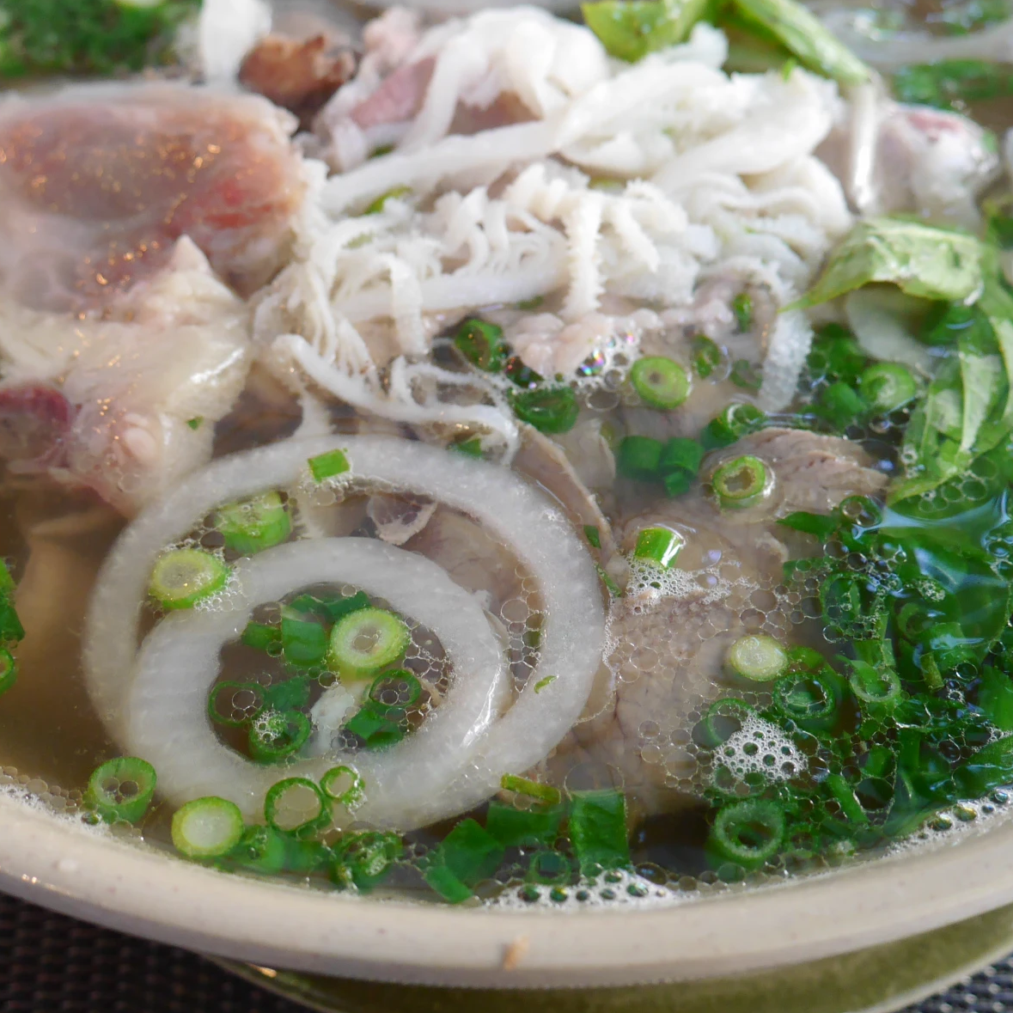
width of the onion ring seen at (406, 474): 0.055 m
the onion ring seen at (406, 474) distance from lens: 0.228 m
